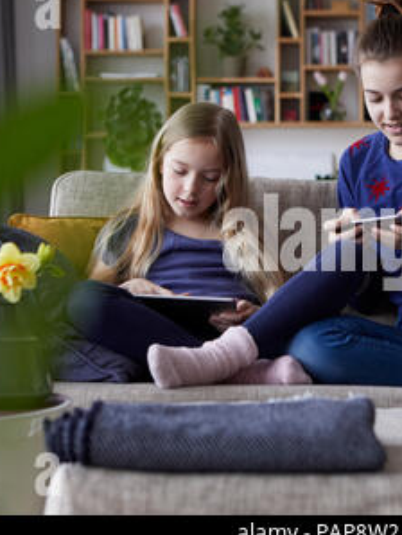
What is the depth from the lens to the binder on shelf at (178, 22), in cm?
560.2
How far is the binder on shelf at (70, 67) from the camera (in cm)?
555.1
